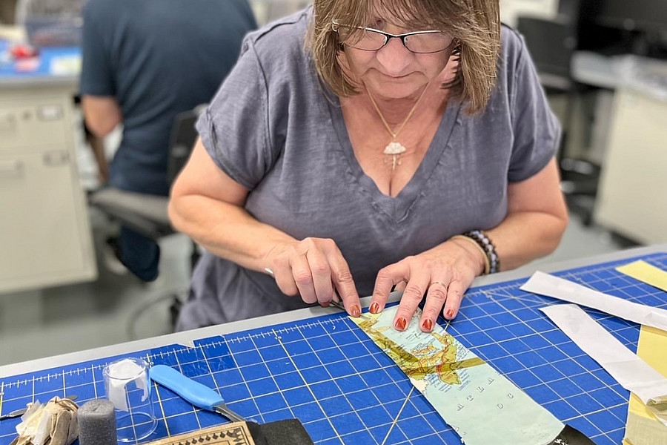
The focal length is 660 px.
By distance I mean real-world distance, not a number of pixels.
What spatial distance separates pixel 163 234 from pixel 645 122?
2.11 metres

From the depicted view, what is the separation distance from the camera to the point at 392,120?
1125mm

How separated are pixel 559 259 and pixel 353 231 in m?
2.01

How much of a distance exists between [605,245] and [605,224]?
10 cm

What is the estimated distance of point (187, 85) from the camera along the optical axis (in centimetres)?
205

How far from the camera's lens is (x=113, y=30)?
196 centimetres

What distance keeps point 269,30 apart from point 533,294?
60 cm

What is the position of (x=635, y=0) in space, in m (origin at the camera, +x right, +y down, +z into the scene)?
(1.50, -1.10, 3.27)

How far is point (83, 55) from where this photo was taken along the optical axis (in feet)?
6.68

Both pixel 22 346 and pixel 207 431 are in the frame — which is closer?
pixel 207 431

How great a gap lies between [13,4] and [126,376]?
3334mm

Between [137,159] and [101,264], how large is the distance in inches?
33.0

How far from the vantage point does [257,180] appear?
1113 mm

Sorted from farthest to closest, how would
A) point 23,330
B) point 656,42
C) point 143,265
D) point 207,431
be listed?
point 656,42, point 23,330, point 143,265, point 207,431

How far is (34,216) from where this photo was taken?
2.32 meters

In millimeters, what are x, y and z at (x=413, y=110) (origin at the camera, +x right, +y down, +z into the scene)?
(135, -191, 1121)

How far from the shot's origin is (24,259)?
7.72 ft

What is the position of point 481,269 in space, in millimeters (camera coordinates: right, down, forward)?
(248, 79, 1106)

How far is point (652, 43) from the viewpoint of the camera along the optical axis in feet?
11.0

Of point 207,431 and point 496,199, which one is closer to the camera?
point 207,431

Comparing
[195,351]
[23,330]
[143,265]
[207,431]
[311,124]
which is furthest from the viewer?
[23,330]

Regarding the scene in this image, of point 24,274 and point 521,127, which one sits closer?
point 521,127

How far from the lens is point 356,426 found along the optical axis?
736 millimetres
